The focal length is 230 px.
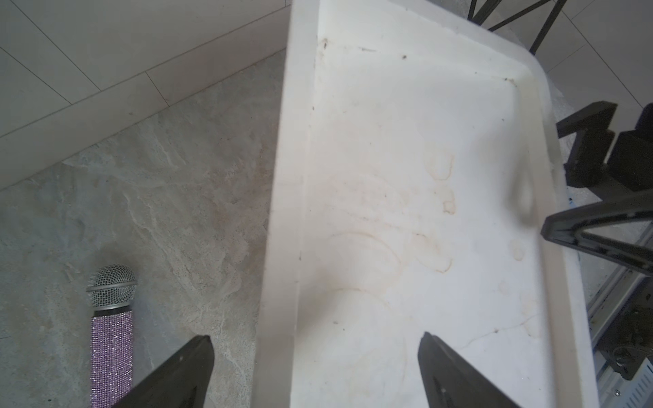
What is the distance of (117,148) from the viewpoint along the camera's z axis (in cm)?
34.9

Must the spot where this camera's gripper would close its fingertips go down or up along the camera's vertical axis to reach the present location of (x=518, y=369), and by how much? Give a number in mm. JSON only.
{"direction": "down", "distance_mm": 46}

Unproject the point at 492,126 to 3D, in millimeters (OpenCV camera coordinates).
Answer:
(134, -62, 174)

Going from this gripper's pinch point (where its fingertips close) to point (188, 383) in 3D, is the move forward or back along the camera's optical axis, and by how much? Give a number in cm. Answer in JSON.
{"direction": "back", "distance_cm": 1.9}

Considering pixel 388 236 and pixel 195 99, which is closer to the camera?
pixel 388 236

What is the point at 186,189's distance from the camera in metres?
0.355

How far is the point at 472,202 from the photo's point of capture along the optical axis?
15.8 centimetres

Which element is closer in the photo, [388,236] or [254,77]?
[388,236]

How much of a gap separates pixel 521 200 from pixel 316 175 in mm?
163

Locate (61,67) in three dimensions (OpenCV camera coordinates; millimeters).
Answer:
(-288, -156, 257)

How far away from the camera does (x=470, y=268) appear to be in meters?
0.151

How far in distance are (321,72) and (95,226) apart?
382 millimetres

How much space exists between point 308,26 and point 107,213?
0.375m

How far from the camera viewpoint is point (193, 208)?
352 millimetres

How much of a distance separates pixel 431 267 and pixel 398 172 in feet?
0.196

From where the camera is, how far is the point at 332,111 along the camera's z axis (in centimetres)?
13.6

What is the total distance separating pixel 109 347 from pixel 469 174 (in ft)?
1.340

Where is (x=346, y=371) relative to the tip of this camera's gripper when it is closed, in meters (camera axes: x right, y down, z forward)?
(0.016, 0.032, 0.032)

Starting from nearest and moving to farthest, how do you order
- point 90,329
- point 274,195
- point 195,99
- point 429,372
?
point 429,372 < point 274,195 < point 90,329 < point 195,99

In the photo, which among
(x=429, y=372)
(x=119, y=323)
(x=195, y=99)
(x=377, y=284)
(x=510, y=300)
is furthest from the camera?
(x=195, y=99)

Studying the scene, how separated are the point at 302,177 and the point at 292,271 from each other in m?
0.044

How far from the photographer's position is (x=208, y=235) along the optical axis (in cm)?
34.8

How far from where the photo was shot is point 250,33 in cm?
37.1

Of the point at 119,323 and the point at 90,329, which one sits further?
the point at 90,329

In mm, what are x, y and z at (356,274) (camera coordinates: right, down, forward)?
(23, 33, 132)

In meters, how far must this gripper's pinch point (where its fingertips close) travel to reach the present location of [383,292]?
0.056

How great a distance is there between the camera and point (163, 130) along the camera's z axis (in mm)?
366
